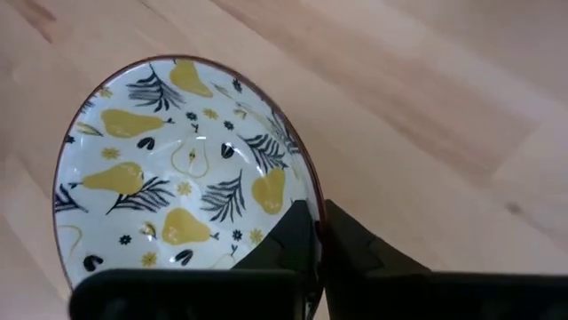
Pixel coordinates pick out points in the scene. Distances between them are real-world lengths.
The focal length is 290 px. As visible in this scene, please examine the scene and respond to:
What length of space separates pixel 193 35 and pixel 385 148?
0.138m

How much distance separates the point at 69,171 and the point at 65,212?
19 mm

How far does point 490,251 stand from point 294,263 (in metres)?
0.118

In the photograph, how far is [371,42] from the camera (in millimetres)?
148

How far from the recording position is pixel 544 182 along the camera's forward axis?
0.411 ft

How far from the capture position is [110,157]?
0.450ft

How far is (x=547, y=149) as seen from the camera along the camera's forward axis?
125 mm

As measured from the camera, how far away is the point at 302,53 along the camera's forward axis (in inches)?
6.28

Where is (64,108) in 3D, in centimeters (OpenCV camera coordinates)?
(-17.3, -4.3, 22.1)

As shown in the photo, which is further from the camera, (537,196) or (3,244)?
(3,244)

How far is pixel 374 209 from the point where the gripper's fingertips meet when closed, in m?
0.051

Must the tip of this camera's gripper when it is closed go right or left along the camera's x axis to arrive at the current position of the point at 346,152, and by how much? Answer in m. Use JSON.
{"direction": "right", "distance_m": 0.021}

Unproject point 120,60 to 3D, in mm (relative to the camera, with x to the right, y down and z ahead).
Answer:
(-118, -73, 203)

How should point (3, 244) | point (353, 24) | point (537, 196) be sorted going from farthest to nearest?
point (3, 244)
point (353, 24)
point (537, 196)

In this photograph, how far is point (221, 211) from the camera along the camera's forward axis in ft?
0.484

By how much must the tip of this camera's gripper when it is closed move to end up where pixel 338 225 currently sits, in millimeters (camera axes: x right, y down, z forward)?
(5, -1, -28)

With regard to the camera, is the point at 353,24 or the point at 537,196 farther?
the point at 353,24

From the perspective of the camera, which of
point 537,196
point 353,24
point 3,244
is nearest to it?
point 537,196

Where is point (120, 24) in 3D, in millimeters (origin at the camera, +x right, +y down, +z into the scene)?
(-119, -99, 204)

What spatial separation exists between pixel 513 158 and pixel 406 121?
49 mm

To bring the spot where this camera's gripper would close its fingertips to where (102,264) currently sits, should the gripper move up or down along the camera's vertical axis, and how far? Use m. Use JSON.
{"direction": "down", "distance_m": 0.028}

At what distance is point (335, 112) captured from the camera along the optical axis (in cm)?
15.3

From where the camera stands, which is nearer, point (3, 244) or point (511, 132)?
point (511, 132)

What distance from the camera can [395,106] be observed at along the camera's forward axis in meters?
0.144

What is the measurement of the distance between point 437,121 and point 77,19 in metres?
0.263

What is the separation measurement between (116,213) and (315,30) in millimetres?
141

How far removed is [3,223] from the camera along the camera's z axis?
24.3 cm
